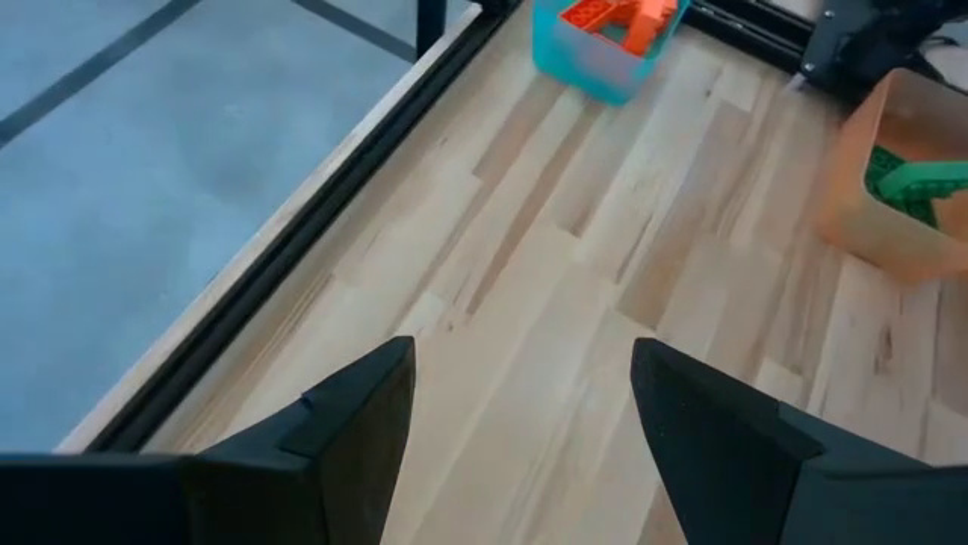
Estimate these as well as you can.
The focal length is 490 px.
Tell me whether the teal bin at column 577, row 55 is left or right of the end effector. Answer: right
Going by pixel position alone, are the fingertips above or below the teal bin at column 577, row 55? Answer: below
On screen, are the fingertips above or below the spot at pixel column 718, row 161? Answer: below
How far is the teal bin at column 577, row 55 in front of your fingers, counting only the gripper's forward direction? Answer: 42.3 cm
